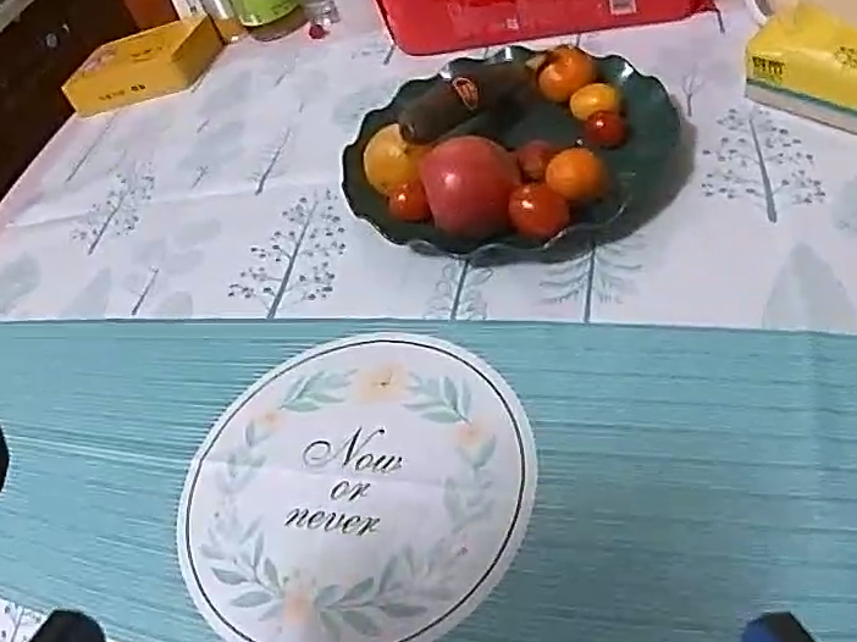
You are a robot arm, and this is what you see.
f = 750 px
<question>Estimate depth: the small red tomato at (x=537, y=211).</question>
<answer>16.5 inches</answer>
<question>I'm curious how wide the red apple at (x=469, y=178) is.</question>
<answer>2.1 inches</answer>
<question>Need depth of the yellow tissue box at (x=150, y=64) from the camera.</question>
<answer>28.7 inches</answer>
